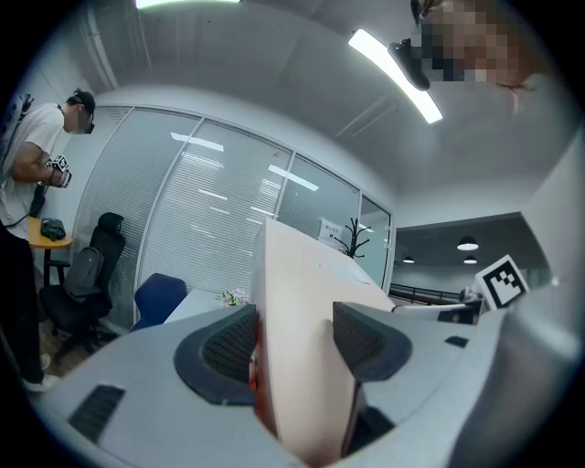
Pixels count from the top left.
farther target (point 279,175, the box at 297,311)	Point 279,175
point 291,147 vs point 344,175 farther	Point 344,175
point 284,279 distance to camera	5 inches
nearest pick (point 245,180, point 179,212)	Point 179,212
